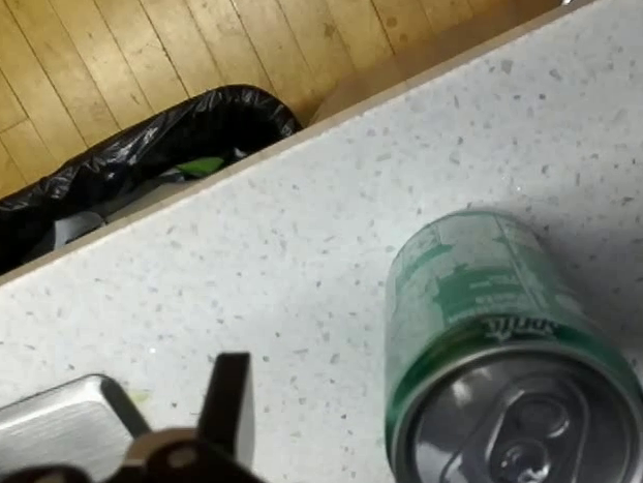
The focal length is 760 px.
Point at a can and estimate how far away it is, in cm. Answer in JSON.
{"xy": [488, 293], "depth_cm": 17.4}
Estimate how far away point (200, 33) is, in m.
1.050
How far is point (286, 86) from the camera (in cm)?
106.0
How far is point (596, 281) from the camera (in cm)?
24.8
